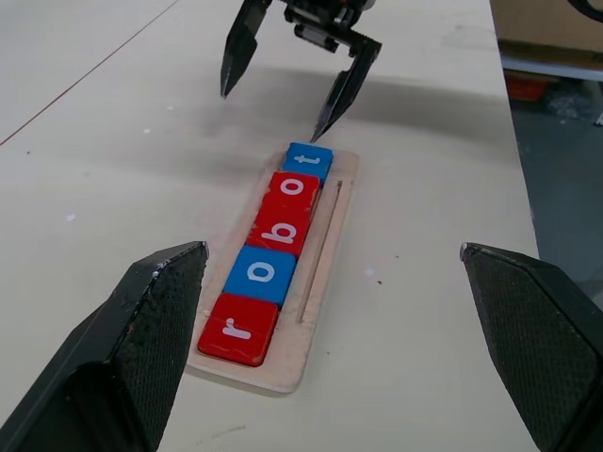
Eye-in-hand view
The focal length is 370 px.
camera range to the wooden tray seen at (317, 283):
19.3 centimeters.
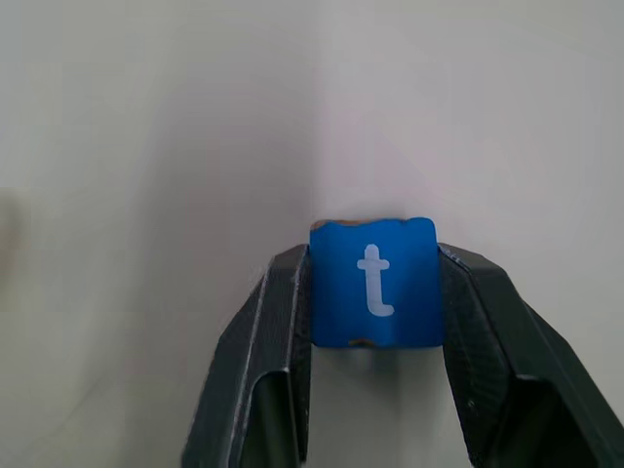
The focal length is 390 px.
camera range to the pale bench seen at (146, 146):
11.8 centimeters.
